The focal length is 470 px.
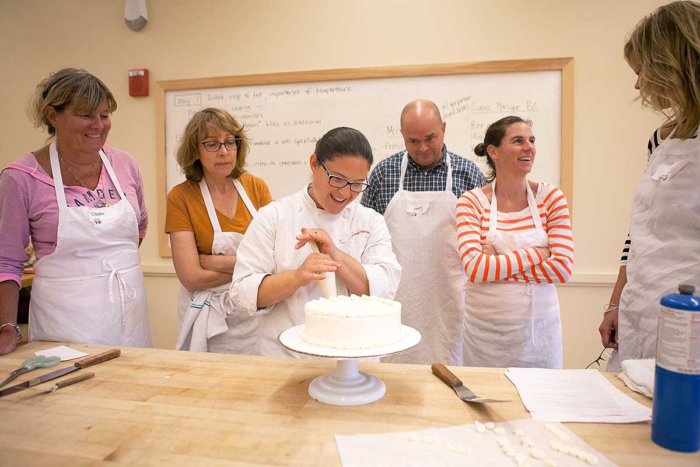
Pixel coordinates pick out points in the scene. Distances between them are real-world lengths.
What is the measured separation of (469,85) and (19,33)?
3.68m

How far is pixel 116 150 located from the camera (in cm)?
212

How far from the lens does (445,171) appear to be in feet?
8.59

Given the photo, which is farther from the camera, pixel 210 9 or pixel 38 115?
pixel 210 9

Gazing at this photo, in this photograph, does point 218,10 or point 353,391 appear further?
point 218,10

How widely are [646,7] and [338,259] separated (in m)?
2.82

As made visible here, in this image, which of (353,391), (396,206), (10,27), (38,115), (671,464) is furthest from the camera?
(10,27)

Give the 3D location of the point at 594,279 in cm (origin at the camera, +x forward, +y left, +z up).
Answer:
(305, -160, -30)

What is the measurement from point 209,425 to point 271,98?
2.80 metres

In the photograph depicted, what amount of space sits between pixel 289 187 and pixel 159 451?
2.67 m

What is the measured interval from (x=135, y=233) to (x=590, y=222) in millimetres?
2740

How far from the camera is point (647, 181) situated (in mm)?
1599

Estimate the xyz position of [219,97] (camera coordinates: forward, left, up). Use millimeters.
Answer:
(3572, 1004, 1044)

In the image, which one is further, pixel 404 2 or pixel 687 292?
pixel 404 2

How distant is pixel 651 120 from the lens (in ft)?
9.84

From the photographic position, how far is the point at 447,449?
98 cm

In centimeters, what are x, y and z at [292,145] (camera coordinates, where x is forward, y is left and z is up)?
(349, 43, 66)

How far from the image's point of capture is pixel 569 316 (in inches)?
123

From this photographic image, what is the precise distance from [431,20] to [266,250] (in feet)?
7.63

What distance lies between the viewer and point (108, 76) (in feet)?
12.2

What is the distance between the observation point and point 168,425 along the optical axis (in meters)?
1.10

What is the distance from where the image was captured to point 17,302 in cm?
175

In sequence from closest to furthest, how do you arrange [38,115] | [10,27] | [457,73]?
[38,115] → [457,73] → [10,27]
